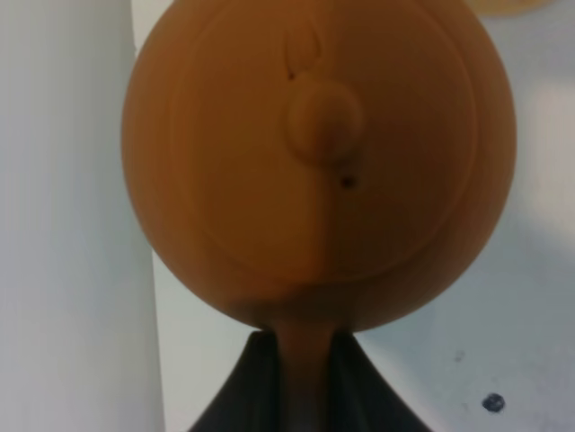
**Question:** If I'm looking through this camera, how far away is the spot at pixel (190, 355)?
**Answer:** 349 mm.

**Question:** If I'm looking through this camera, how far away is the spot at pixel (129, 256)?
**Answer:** 396 mm.

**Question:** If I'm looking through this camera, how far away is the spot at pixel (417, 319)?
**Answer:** 220 mm.

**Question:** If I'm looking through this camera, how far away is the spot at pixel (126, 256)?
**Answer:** 394 mm.

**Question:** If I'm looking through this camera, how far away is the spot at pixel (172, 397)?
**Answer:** 371 mm.

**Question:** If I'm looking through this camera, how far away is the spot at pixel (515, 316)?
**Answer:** 190 mm.

